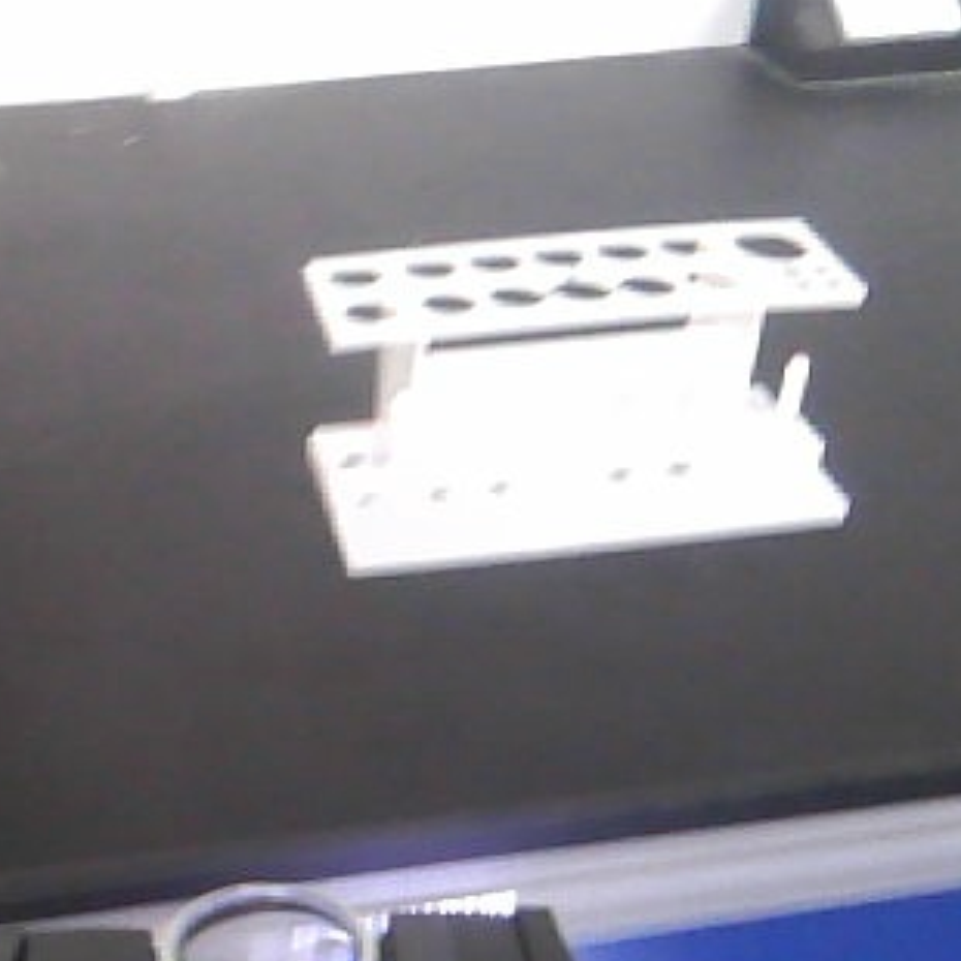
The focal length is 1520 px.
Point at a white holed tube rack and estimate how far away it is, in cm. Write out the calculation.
Location: (568, 407)
Edge pixels: (573, 233), (606, 551)
Size in the image = √((606 − 573)² + (551 − 233)²) = 320 px
True size ≈ 13.8 cm
Distance from the camera = focal length × true size ÷ size in the image = 1520 × 13.8 ÷ 320 = 65.5 cm
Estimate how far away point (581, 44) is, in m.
1.113
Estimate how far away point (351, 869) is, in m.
0.519
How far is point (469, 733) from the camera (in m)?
0.552
